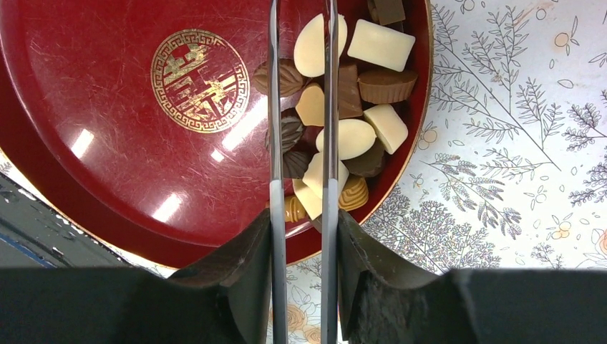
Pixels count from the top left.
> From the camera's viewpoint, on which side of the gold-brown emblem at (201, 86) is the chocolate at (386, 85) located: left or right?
right
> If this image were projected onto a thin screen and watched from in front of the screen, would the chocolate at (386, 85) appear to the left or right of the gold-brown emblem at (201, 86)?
right
